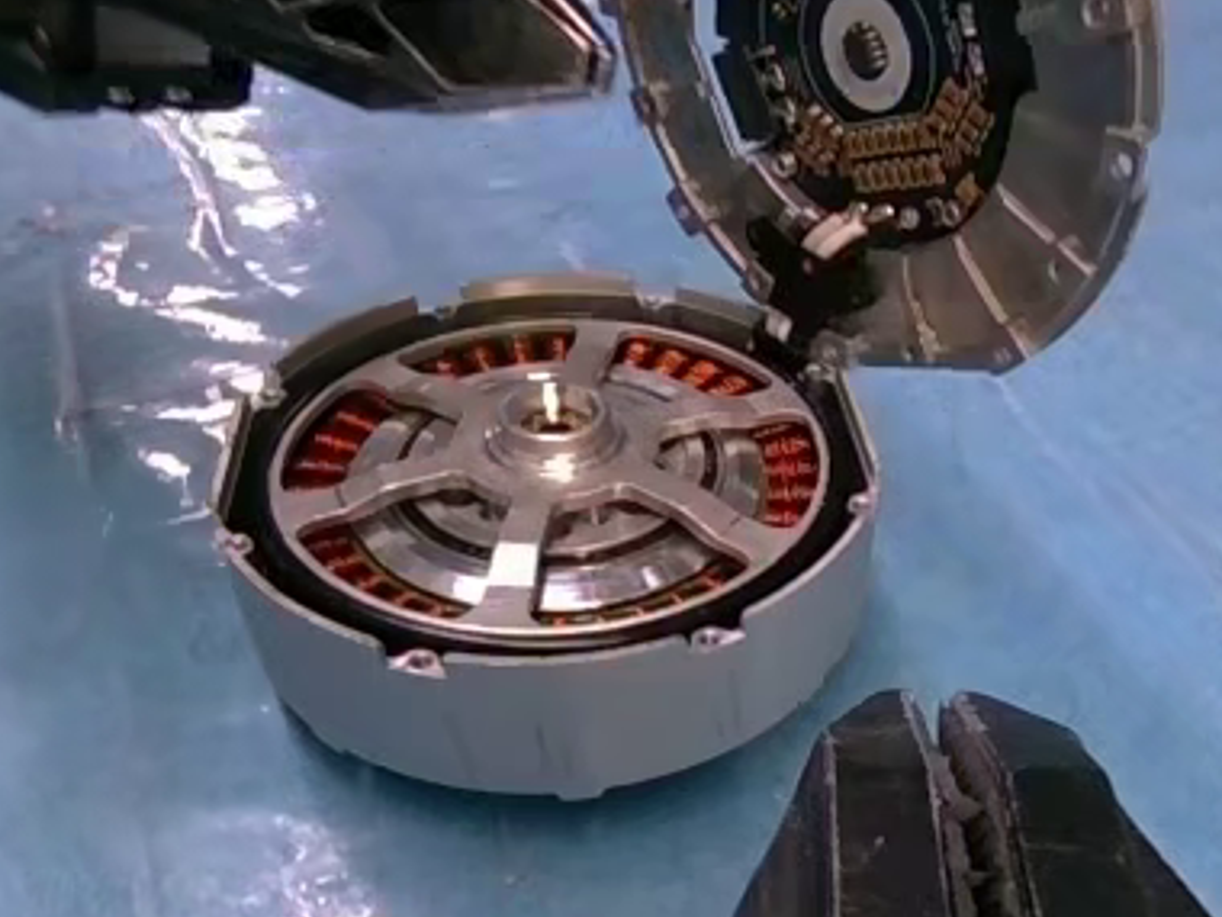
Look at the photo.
Q1. Depth of the spoked rotor at (541, 468) from the viewer?
A1. 0.174 metres

Q2. Judging by the image, how wide do you think the motor housing at (541, 686) is?
A2. 0.084 metres

Q3. What's the z-distance of the lid at (876, 82) from the camera?
A3. 0.169 metres

